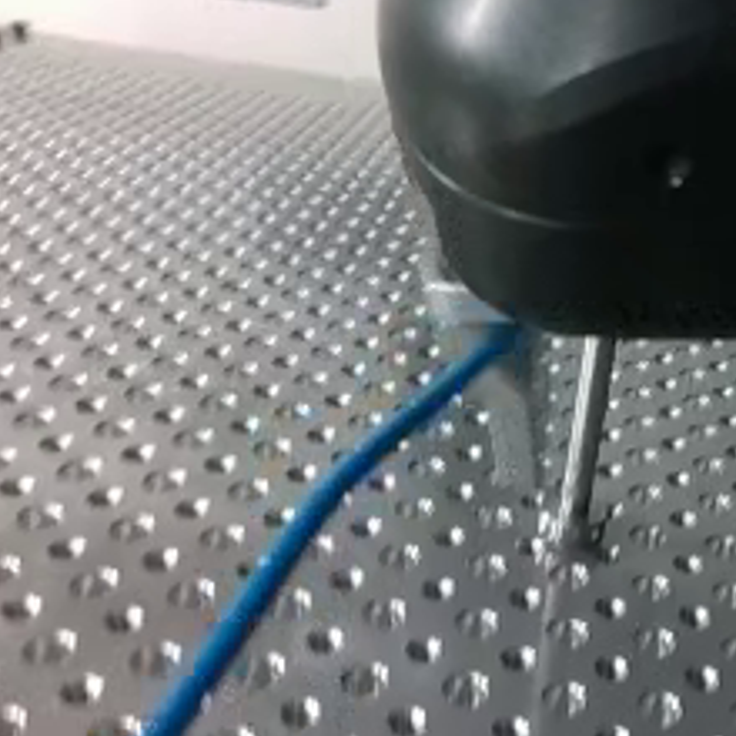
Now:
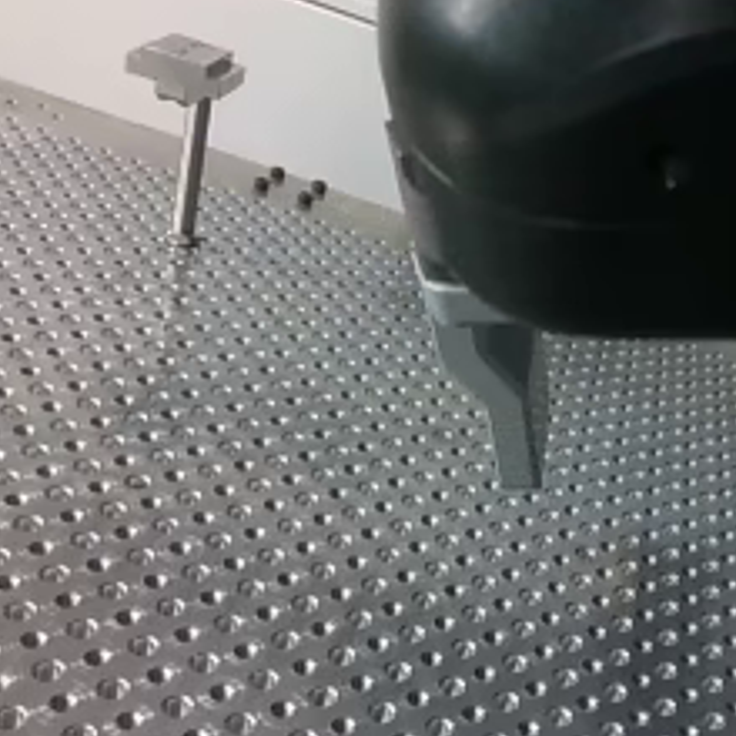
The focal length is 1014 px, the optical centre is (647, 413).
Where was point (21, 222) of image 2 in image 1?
out of view
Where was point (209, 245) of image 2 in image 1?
out of view
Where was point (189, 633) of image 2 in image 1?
out of view
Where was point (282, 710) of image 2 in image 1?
out of view
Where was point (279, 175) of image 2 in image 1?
out of view
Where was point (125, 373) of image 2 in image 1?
out of view
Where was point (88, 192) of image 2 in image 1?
out of view
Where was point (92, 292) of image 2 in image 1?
out of view
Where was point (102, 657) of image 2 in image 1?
out of view
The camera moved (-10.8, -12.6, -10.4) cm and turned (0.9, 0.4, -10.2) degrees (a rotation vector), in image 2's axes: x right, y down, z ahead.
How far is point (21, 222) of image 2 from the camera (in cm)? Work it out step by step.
Same point in image 1: out of view, so can't triangulate
Depth by eye ≈ 54.3 cm
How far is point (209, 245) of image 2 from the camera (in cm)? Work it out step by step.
Same point in image 1: out of view, so can't triangulate
Depth by eye ≈ 58.9 cm
